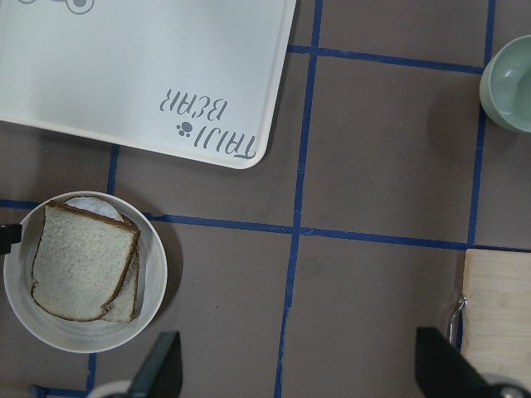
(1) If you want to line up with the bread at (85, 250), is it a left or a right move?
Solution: Left, that's it.
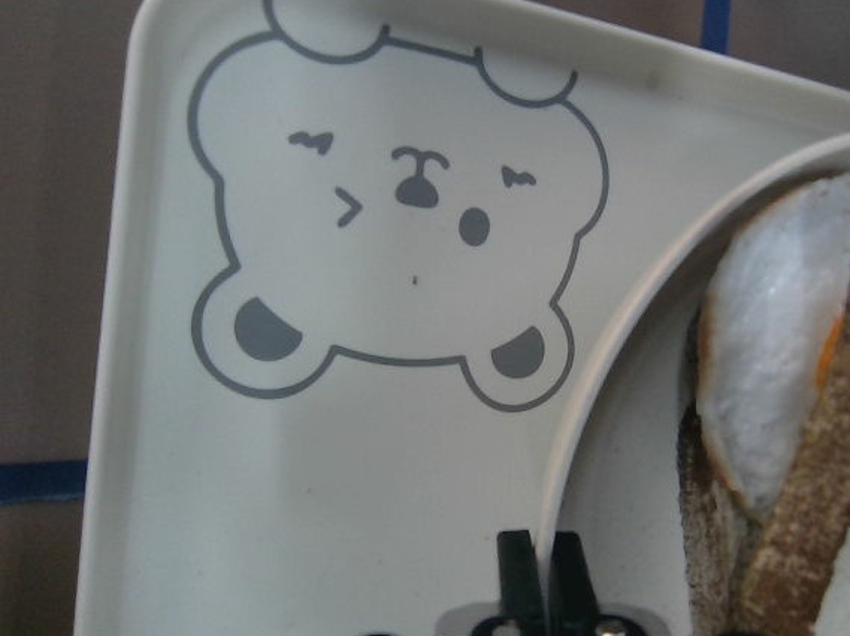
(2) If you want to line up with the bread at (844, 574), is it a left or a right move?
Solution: Right, that's it.
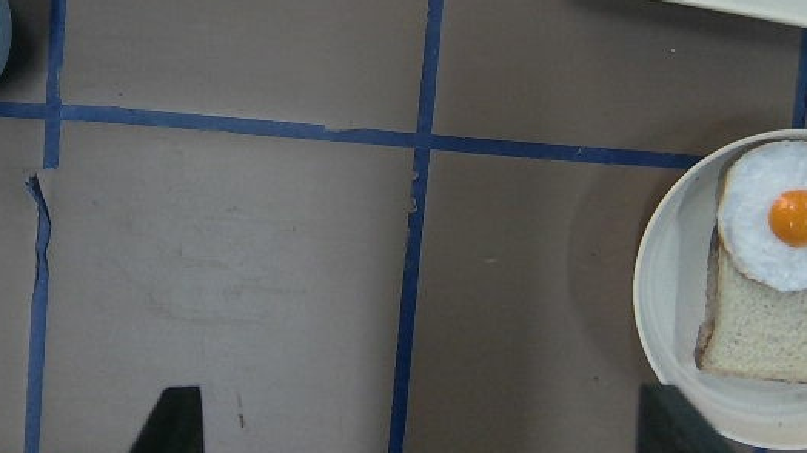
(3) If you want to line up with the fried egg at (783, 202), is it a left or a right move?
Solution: Right, that's it.
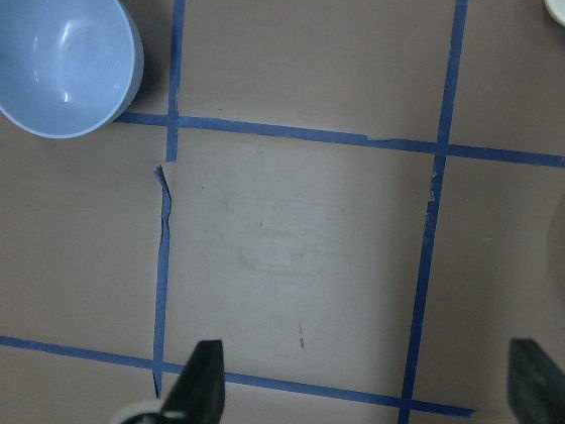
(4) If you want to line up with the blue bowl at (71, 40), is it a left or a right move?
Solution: Left, that's it.
